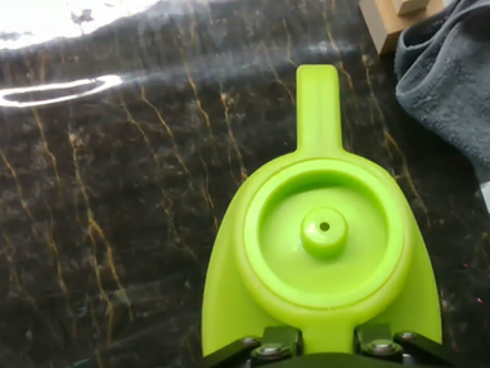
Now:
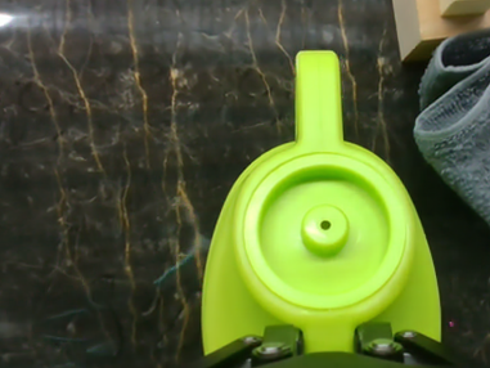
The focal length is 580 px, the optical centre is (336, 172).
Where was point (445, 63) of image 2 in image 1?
[407, 44]
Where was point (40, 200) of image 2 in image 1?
[149, 200]
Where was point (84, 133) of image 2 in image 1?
[170, 149]
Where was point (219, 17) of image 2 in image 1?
[246, 52]
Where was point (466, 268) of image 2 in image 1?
[457, 190]
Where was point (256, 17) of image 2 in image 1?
[271, 46]
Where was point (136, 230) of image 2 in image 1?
[219, 208]
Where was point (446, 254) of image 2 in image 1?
[441, 183]
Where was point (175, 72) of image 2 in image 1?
[224, 95]
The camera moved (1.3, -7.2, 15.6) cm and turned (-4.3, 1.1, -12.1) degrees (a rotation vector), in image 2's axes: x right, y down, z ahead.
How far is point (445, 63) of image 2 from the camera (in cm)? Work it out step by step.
Same point in image 1: (407, 44)
Lens distortion: small
Without the rotation = (407, 44) rotated by (4.3, -1.1, 12.1) degrees = (427, 15)
Parallax in y = 15 - 63 = -48 px
Pixels from centre = 15 - 172 = -157 px
Depth = (focal length * move down - pixels from centre * move ahead) / parallax = (580 * (-7.2) - (-157) * 15.6) / (-48) = (-4176 - (-2449.2)) / (-48) = -1726.8 / (-48) = 36.0 cm
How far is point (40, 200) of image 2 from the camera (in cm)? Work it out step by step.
Same point in image 1: (149, 200)
Lens distortion: small
Without the rotation = (149, 200) rotated by (4.3, -1.1, 12.1) degrees = (139, 115)
Parallax in x = 139 - 40 = 99 px
Pixels from centre = 139 - 336 = -197 px
Depth = (focal length * move right - pixels from centre * move ahead) / parallax = (580 * 1.3 - (-197) * 15.6) / 99 = (754 - (-3073.2)) / 99 = 3827.2 / 99 = 38.7 cm
